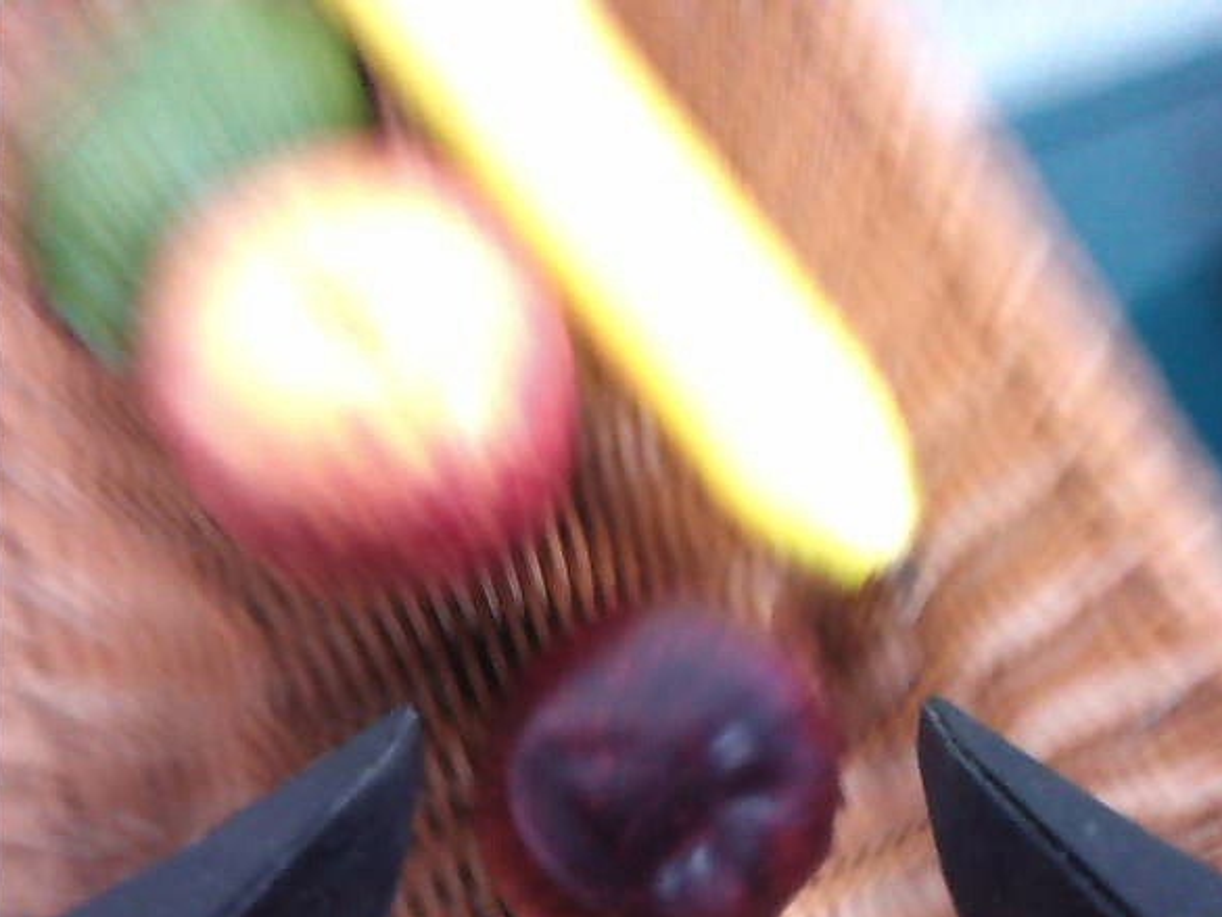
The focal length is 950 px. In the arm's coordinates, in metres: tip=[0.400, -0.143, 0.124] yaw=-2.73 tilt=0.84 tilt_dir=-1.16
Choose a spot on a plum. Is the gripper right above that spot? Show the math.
Plum: pixel (671, 815)
Where the gripper would land: (681, 758)
Offset right in the image: about -0.001 m
Offset up in the image: about -0.007 m
Image right, in the arm's axes = (cos(yaw), sin(yaw)) = (cos(-2.73), sin(-2.73)) = (-0.916, -0.400)
Image up, in the arm's axes = (-sin(yaw), cos(yaw)) = (0.400, -0.916)
Move = offset right * image right + offset up * image up = -0.001 * (-0.916, -0.400) + (-0.007) * (0.400, -0.916) = (-0.002, 0.007) m
Goal = tip + move = (0.400, -0.143) + (-0.002, 0.007) = (0.398, -0.136) m
Length of the move = sqrt((-0.002)^2 + 0.007^2) = 0.007 m
Lined up (within 0.02 m)? 0.007 < 0.02, so yes
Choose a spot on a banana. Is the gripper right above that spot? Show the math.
Banana: pixel (679, 291)
Where the gripper would land: (681, 758)
Offset right in the image: about 0.000 m
Offset up in the image: about 0.094 m
Image right, in the arm's axes = (cos(yaw), sin(yaw)) = (cos(-2.73), sin(-2.73)) = (-0.916, -0.400)
Image up, in the arm's axes = (-sin(yaw), cos(yaw)) = (0.400, -0.916)
Move = offset right * image right + offset up * image up = 0.000 * (-0.916, -0.400) + 0.094 * (0.400, -0.916) = (0.038, -0.086) m
Goal = tip + move = (0.400, -0.143) + (0.038, -0.086) = (0.438, -0.229) m
Length of the move = sqrt(0.038^2 + (-0.086)^2) = 0.094 m
Lined up (within 0.02 m)? 0.094 >= 0.02, so no
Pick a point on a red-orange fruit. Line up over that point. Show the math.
Red-orange fruit: pixel (354, 366)
Where the gripper would land: (681, 758)
Offset right in the image: about -0.051 m
Offset up in the image: about 0.057 m
Image right, in the arm's axes = (cos(yaw), sin(yaw)) = (cos(-2.73), sin(-2.73)) = (-0.916, -0.400)
Image up, in the arm's axes = (-sin(yaw), cos(yaw)) = (0.400, -0.916)
Move = offset right * image right + offset up * image up = -0.051 * (-0.916, -0.400) + 0.057 * (0.400, -0.916) = (0.070, -0.032) m
Goal = tip + move = (0.400, -0.143) + (0.070, -0.032) = (0.470, -0.175) m
Length of the move = sqrt(0.070^2 + (-0.032)^2) = 0.077 m
Lined up to begin with (within 0.02 m)? 0.077 >= 0.02, so no
